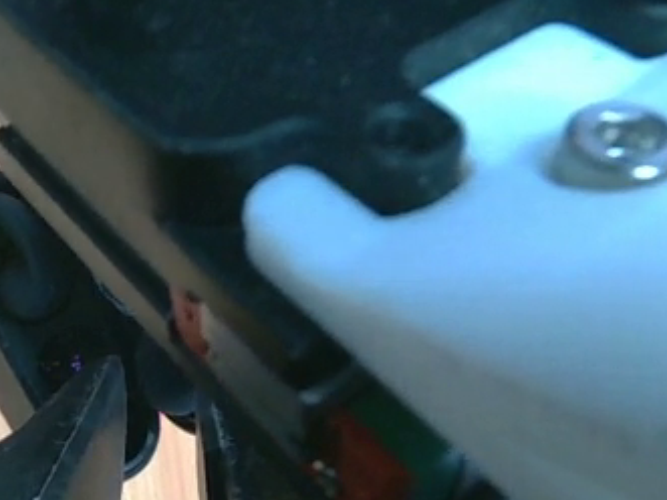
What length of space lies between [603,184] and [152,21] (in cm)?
2.6

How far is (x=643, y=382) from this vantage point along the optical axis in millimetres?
40

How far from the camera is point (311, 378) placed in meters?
0.044

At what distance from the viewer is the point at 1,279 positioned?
0.500ft

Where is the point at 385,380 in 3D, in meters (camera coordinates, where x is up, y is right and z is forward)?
(-0.007, 0.002, 0.044)

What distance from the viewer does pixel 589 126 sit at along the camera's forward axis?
0.152 ft

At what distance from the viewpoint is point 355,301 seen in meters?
0.042

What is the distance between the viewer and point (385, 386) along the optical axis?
0.044 m

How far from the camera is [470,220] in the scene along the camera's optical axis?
4.3 cm

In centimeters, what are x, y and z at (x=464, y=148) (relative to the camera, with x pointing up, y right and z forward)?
(0.5, 0.6, 4.5)

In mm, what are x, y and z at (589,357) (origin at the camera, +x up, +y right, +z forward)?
(-5, 11, 40)

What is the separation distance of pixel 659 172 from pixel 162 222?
25mm

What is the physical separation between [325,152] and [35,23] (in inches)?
0.77

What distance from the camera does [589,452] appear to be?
0.132 feet

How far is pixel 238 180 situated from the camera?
4.4 centimetres
